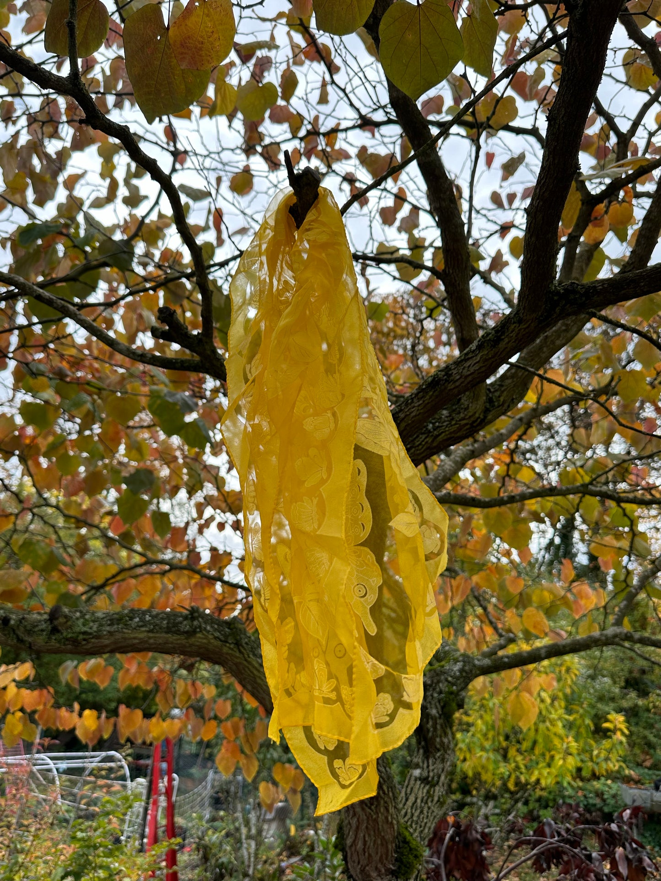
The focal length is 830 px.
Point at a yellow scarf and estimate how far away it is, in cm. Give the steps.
Position in the image: (329, 505)
Edge pixels: (285, 192), (364, 796)
Span in the image = √((364 - 285)² + (796 - 192)²) = 609 px
Physical span ≈ 75.0 cm
Depth = focal length · physical span / span in the image = 830 · 75.0 / 609 = 102.2 cm
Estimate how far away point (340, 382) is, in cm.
102.5
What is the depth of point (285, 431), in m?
1.020
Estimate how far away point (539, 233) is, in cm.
111.0
